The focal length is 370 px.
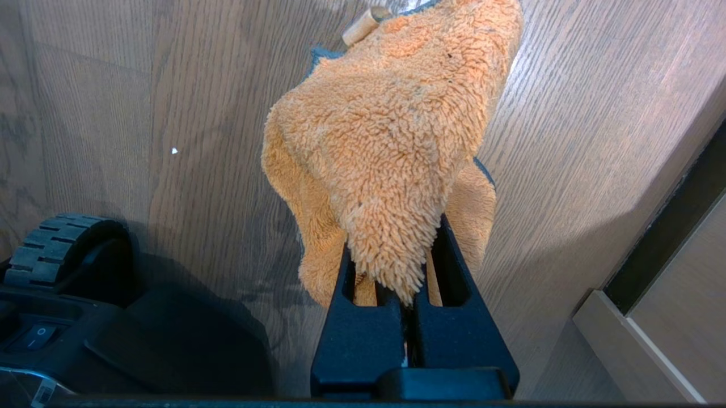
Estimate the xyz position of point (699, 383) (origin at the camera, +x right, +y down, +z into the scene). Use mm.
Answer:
(322, 170, 348)

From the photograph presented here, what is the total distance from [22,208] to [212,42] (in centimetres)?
37.8

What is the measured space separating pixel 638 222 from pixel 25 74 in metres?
0.737

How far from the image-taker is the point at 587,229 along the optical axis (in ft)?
1.445

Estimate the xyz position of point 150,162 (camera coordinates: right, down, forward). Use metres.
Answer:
(-0.265, -0.055, 0.449)

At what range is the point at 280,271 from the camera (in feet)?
1.651

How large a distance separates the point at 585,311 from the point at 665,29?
33.5 centimetres

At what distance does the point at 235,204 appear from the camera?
46.3 centimetres

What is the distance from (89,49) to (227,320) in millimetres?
383

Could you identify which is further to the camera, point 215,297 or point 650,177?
point 215,297

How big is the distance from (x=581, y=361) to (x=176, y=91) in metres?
0.656

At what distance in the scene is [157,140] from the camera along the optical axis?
435 millimetres

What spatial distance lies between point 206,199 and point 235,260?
9.4cm

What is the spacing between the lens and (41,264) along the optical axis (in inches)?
14.46

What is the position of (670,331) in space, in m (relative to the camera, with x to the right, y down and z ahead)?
(0.325, 0.132, 0.382)

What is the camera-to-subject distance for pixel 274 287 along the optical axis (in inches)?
20.30

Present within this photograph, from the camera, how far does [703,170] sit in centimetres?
38.6

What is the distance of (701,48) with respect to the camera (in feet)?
1.144

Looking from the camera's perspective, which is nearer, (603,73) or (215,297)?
(603,73)

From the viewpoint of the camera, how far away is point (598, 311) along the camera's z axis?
45.7 cm
